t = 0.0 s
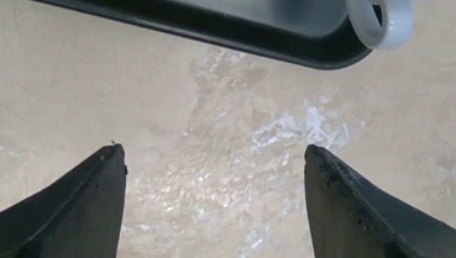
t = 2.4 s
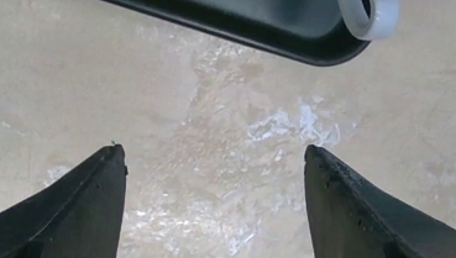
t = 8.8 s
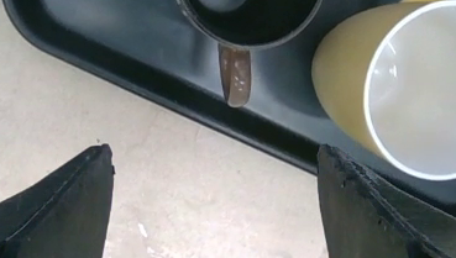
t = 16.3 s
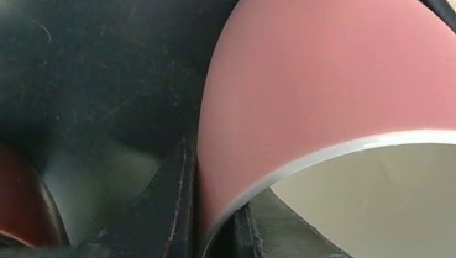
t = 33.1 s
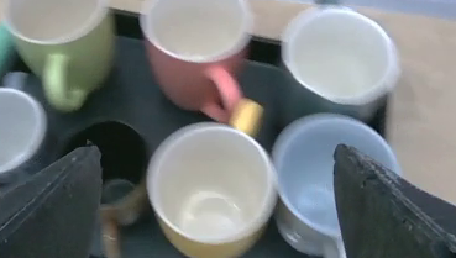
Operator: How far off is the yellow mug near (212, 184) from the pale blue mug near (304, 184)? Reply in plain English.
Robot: About 2.8in.
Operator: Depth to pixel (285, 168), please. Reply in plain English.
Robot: Close to 14.8in.
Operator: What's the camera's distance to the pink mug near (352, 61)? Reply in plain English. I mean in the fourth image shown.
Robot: The pink mug near (352, 61) sits about 4.2in away.
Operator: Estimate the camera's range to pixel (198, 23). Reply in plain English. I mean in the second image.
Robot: Estimated at 12.3in.
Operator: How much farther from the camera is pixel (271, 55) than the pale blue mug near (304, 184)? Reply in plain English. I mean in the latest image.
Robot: It's 3.7in farther away.
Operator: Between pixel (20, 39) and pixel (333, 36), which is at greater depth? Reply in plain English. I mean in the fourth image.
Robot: Farther: pixel (20, 39)
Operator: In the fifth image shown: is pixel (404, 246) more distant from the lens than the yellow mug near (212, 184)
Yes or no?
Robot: no
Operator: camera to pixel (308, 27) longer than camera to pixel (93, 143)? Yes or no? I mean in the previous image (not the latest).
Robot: no
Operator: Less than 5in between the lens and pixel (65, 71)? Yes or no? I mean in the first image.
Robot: no
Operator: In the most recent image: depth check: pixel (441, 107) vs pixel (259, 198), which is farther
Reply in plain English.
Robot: Pixel (441, 107) is deeper.
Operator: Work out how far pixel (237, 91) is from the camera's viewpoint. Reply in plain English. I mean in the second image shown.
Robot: The camera is 13.8in from pixel (237, 91).
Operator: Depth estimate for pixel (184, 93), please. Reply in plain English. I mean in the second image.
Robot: Its depth is about 13.4in.
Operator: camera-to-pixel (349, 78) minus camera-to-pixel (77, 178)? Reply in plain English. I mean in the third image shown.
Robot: by 5.4in
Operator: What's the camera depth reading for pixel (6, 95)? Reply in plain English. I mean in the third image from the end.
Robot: 11.8in.
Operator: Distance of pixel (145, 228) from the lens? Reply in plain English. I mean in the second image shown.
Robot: That's 13.9in.
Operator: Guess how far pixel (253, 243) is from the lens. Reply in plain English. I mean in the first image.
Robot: I'd say 14.4in.
